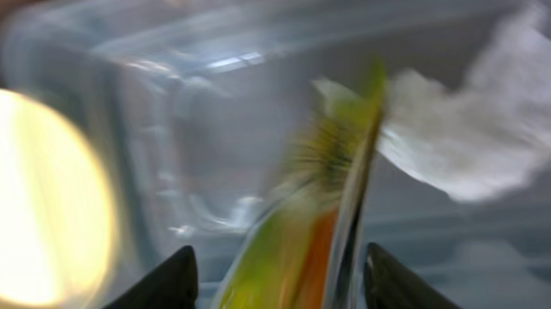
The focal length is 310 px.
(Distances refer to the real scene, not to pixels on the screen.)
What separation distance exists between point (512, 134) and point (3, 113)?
34.4 centimetres

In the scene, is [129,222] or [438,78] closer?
[438,78]

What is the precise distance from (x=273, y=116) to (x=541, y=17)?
155mm

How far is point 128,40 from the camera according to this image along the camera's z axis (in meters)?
0.21

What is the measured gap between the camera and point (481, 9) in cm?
17.2

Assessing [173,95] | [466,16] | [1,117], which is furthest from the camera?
[1,117]

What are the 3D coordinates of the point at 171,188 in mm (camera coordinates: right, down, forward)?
(-72, 24, 214)

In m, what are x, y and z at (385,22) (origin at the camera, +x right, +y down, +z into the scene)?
(0.064, -0.077, 0.180)

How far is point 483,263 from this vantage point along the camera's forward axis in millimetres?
189

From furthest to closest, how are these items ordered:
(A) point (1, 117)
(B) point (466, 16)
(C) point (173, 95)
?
(A) point (1, 117) → (C) point (173, 95) → (B) point (466, 16)

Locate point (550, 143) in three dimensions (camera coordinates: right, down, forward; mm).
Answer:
(155, -6, 173)

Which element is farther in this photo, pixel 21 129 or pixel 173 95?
pixel 21 129

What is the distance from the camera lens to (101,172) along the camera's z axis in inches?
8.66

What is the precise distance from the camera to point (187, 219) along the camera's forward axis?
21.5 centimetres

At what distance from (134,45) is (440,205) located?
0.744ft

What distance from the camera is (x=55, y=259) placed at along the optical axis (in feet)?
0.79

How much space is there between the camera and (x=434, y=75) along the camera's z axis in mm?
179

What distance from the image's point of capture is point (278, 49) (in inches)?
7.48

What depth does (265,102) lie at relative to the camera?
195 millimetres

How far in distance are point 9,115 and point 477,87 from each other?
318mm

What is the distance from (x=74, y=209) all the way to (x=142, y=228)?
0.189 feet

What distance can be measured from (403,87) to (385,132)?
30 millimetres

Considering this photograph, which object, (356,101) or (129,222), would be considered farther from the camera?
(129,222)
